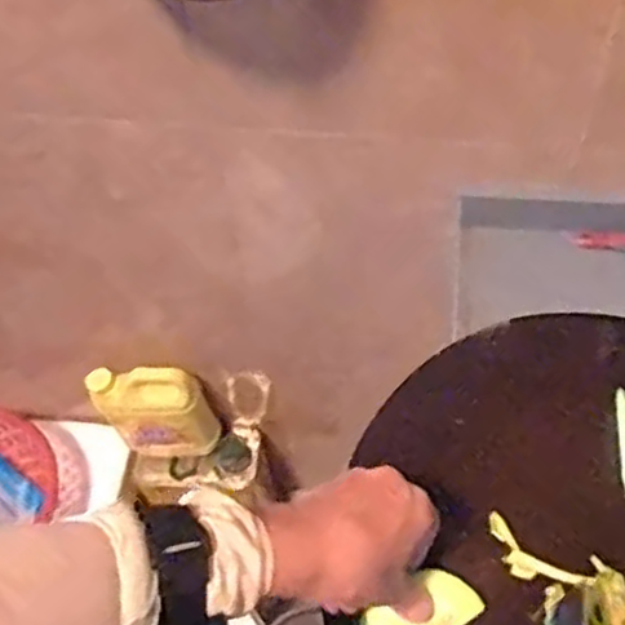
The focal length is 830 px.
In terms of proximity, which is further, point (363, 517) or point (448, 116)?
point (448, 116)

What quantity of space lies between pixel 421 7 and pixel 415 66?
62mm

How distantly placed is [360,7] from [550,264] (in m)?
0.291

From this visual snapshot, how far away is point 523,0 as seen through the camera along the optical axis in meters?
0.547

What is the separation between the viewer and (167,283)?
115.7cm

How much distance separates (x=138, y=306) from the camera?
1187 mm

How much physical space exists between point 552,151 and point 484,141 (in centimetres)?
5.7

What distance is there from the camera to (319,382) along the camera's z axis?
48.32 inches

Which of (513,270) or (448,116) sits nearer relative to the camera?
(448,116)

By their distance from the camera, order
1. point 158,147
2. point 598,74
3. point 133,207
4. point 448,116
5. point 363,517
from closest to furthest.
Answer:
point 363,517
point 598,74
point 448,116
point 158,147
point 133,207

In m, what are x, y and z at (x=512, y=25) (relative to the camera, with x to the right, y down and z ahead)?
(0.143, -0.207, 0.569)

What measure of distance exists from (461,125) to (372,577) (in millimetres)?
377

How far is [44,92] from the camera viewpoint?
2.493 feet

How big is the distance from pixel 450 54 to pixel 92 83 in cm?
32.2

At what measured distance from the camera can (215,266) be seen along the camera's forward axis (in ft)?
3.744

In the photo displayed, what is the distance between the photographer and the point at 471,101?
0.647 meters

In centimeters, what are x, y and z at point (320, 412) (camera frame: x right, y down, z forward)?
(1.5, 14.4, 124.6)

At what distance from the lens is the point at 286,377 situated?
1.242 meters

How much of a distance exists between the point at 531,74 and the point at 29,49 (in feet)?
1.408

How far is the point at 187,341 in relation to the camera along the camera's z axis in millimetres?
1232

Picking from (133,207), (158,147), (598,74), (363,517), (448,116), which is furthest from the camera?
(133,207)

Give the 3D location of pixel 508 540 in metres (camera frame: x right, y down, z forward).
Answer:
(0.129, 0.149, 0.548)

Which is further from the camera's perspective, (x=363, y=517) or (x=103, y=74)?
(x=103, y=74)
